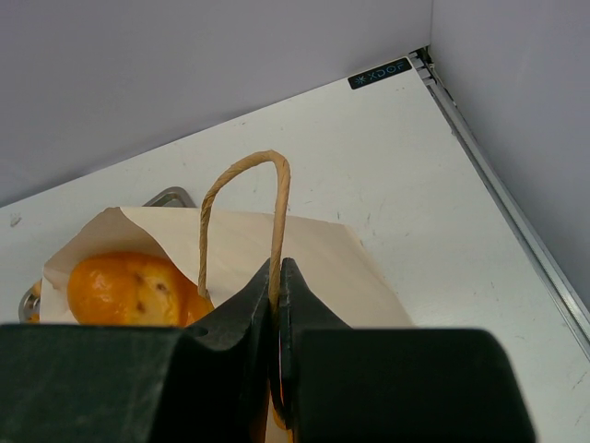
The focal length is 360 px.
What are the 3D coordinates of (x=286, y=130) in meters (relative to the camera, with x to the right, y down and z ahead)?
(-0.016, -0.171, 0.642)

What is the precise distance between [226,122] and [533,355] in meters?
0.602

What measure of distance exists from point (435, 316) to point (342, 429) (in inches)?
18.00

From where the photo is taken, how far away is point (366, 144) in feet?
1.918

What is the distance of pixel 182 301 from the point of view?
283 millimetres

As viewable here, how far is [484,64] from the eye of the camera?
483mm

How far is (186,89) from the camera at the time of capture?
61.9cm

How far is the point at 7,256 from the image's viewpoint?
0.690 m

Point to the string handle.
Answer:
(281, 192)

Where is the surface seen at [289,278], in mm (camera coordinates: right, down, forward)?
(-2, 17, 117)

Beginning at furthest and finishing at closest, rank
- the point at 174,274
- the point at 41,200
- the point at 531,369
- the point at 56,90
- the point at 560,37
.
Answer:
the point at 41,200 → the point at 56,90 → the point at 531,369 → the point at 560,37 → the point at 174,274

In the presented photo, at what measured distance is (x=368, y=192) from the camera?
545 millimetres

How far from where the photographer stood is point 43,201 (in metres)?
0.731

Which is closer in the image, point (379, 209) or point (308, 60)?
point (379, 209)

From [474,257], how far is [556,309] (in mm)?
104

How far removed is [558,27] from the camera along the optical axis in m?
0.340

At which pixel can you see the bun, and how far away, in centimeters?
[130,291], 26.7 centimeters

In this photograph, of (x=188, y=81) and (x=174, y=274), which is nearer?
(x=174, y=274)

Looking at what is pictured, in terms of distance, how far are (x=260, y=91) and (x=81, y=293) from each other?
497 mm
